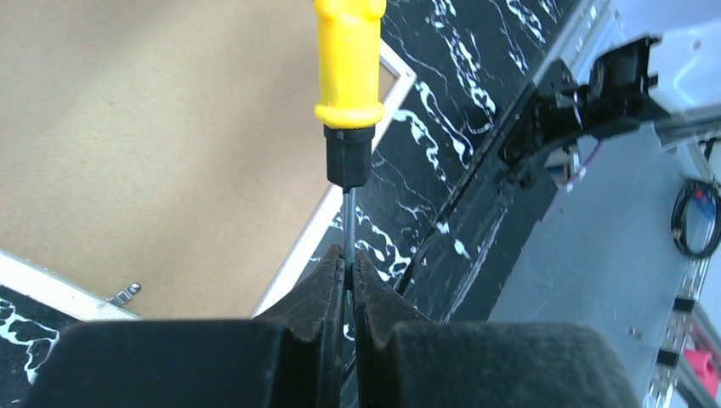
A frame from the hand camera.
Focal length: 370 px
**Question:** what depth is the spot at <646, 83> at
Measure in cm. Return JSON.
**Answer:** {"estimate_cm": 35.3}

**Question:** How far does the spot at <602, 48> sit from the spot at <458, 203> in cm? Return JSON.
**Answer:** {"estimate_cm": 41.4}

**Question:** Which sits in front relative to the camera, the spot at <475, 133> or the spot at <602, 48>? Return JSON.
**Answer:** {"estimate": "spot at <475, 133>"}

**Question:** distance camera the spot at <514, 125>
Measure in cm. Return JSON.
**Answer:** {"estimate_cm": 47.9}

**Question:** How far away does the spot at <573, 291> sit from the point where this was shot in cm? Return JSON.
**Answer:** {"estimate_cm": 51.8}

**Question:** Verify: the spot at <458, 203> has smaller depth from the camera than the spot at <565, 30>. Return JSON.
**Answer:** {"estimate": true}

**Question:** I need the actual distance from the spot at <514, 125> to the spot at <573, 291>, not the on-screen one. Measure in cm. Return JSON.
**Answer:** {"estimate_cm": 25.1}

